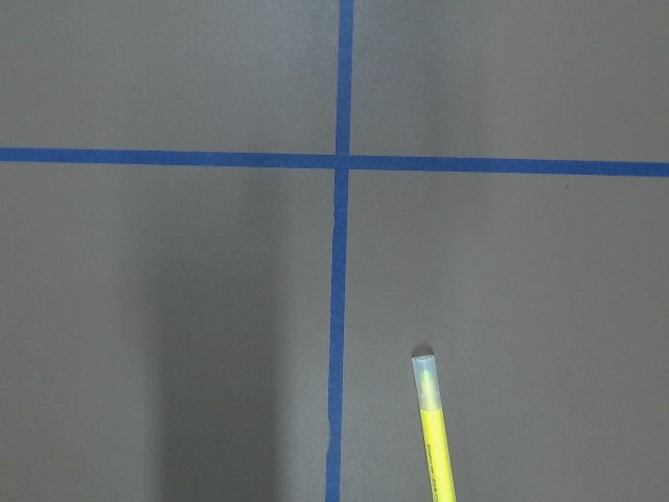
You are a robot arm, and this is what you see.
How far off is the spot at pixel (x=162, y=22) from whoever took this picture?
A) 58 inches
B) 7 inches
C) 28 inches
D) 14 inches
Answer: D
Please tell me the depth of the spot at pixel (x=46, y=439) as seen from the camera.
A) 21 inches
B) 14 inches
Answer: B
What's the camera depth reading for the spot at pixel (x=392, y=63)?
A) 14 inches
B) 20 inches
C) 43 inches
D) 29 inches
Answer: A
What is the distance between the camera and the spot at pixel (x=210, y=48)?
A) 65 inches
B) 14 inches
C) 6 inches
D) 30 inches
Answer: B
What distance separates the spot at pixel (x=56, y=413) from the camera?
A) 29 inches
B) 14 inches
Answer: B
